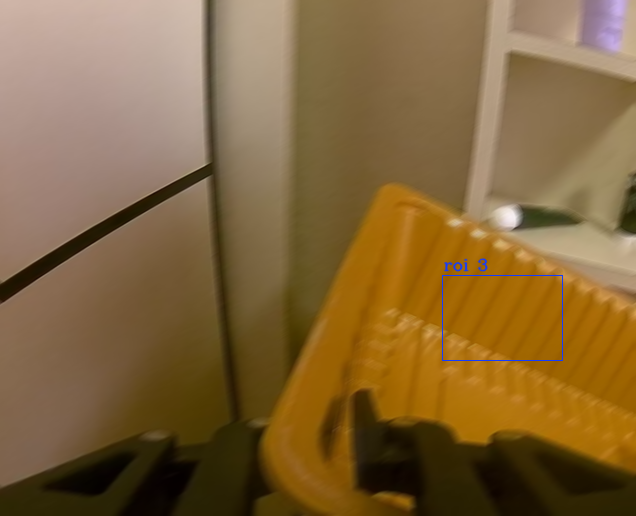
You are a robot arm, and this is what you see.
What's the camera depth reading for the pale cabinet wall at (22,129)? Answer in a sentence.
It's roughly 21.7 cm from the lens.
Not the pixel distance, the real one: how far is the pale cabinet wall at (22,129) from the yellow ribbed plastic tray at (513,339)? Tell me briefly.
Estimated: 29.8 cm.
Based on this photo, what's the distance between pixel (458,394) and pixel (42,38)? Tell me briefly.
Roughly 28.9 cm in a straight line.
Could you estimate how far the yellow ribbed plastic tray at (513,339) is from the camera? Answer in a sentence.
The yellow ribbed plastic tray at (513,339) sits about 26.8 cm away.
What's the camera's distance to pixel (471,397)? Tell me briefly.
23.6 cm from the camera.
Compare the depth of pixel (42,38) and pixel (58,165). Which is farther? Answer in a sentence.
It would be pixel (58,165).
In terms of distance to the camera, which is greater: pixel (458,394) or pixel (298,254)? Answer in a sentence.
My answer is pixel (298,254).
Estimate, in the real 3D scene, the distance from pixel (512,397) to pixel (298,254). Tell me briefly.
Around 25.9 cm.
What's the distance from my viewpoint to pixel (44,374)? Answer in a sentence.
I'd say 25.9 cm.
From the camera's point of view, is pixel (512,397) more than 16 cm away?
yes
